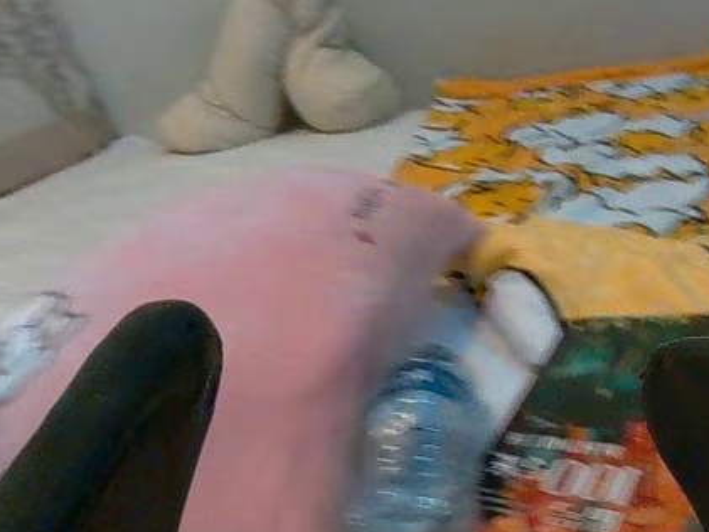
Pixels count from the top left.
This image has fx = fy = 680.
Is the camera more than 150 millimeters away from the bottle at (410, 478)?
yes
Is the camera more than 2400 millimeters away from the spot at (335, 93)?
no
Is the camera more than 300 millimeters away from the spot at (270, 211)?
yes
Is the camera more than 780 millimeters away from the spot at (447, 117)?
yes
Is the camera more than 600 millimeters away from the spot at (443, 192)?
yes
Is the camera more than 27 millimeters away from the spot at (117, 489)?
yes
